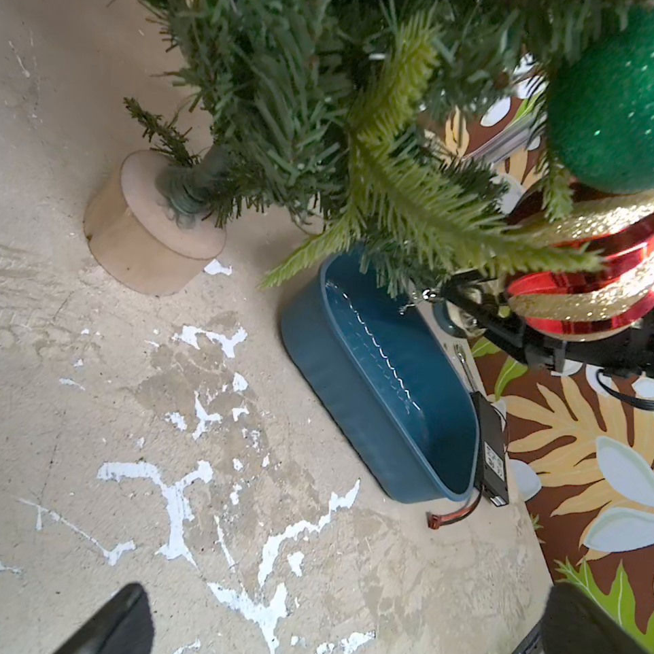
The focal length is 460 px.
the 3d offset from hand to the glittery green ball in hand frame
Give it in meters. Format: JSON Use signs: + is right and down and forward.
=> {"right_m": 0.090, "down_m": -0.092, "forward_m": 0.094}
